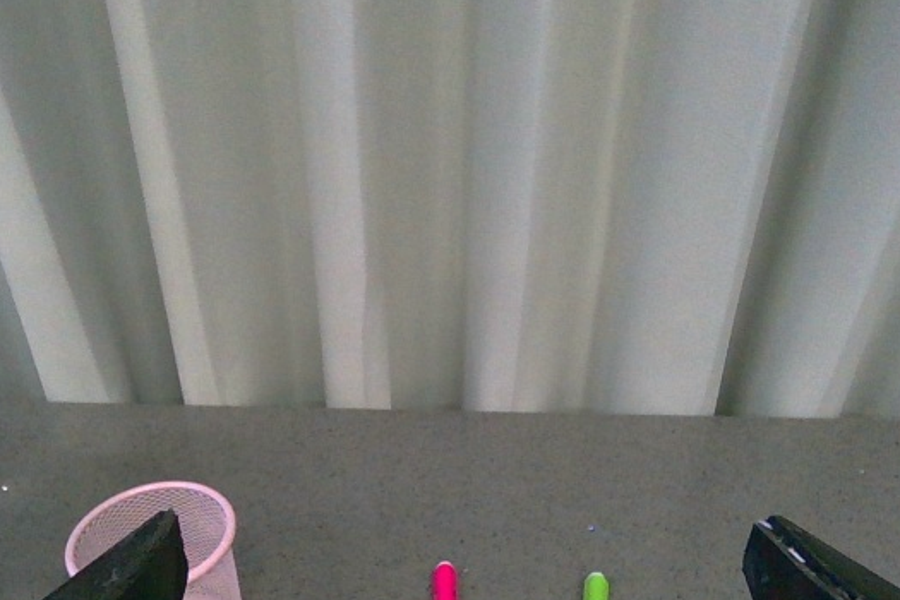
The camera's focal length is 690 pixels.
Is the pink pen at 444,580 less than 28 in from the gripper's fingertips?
yes
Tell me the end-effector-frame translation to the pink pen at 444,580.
0.9 in to the right, 10.8 in down, 10.0 in forward
